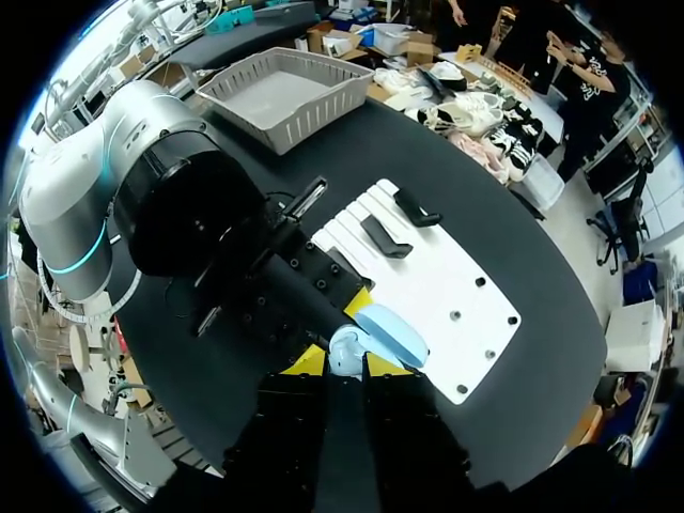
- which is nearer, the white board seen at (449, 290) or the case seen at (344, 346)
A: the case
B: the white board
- A: the case
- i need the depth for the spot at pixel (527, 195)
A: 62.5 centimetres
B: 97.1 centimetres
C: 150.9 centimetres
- B: 97.1 centimetres
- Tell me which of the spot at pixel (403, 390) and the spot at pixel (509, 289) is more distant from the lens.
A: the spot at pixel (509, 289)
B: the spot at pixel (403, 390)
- A: the spot at pixel (509, 289)
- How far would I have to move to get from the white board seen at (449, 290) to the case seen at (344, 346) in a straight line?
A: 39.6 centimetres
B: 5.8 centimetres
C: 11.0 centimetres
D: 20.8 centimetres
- D: 20.8 centimetres
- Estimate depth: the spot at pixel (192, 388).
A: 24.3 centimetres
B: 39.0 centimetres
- A: 24.3 centimetres
